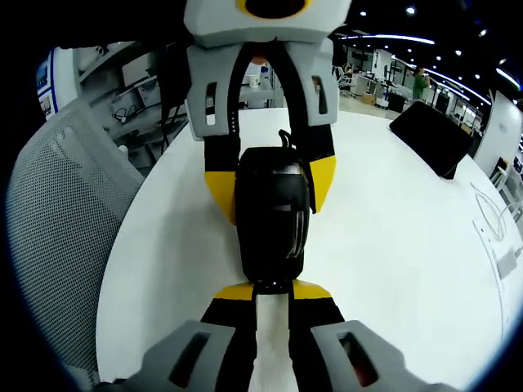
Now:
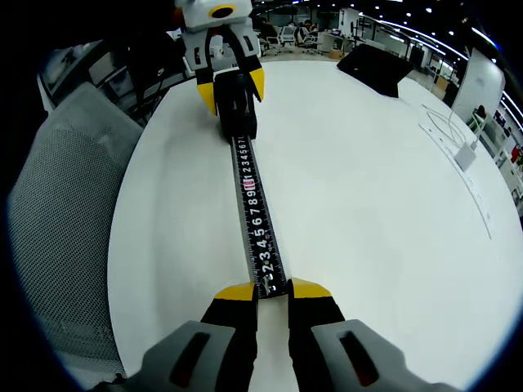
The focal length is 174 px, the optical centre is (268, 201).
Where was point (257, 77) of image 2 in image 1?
[319, 172]
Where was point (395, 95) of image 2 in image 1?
[451, 177]
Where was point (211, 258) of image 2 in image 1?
out of view
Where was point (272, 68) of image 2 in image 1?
hidden
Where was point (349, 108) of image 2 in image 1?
[414, 209]
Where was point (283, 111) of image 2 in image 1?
[337, 215]
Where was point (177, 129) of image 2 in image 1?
[179, 207]
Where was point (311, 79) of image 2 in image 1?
[366, 147]
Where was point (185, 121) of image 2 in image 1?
[192, 193]
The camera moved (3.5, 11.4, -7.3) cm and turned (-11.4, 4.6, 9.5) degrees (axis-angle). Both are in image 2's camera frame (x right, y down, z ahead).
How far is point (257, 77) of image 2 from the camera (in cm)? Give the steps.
In image 1: (319, 172)
Lens distortion: too large to triangulate
Depth ≈ 18.7 cm
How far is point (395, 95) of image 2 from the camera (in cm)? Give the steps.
In image 1: (451, 177)
Lens distortion: too large to triangulate
Depth ≈ 31.1 cm
